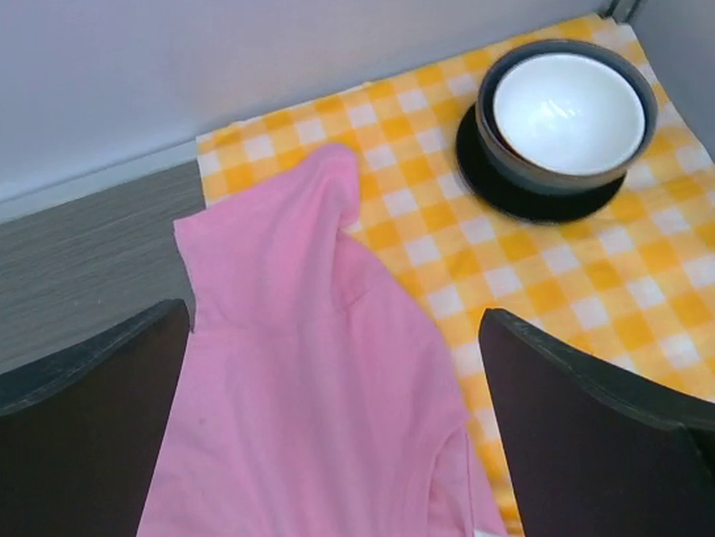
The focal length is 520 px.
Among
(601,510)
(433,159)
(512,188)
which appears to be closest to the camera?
(601,510)

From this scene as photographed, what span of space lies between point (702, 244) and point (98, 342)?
477mm

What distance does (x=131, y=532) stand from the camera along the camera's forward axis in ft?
0.37

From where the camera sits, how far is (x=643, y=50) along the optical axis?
520 mm

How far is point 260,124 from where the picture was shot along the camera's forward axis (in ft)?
1.62

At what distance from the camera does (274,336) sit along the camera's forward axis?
16.51 inches

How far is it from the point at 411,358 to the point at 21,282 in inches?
13.74

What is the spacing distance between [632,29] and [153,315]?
1.964 feet

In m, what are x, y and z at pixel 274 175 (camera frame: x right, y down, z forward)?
(-0.077, -0.086, 0.474)

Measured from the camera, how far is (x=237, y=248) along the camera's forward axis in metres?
0.45

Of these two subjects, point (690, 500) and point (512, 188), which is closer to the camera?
point (690, 500)

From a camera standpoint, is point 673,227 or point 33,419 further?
point 673,227

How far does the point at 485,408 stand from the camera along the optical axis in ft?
1.30

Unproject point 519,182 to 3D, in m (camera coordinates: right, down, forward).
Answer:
(0.134, -0.072, 0.429)

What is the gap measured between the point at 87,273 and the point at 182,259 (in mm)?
86

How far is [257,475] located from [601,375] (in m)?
0.34

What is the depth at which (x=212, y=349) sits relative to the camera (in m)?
0.42

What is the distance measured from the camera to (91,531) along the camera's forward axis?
0.09 m

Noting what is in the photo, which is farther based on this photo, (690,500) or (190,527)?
(190,527)

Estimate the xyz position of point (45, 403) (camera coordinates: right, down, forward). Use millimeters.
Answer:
(-48, 21, 78)

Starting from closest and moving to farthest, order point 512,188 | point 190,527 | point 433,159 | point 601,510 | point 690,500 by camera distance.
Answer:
point 690,500 → point 601,510 → point 190,527 → point 512,188 → point 433,159

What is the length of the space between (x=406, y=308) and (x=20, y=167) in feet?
1.23

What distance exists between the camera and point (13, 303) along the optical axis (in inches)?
17.34
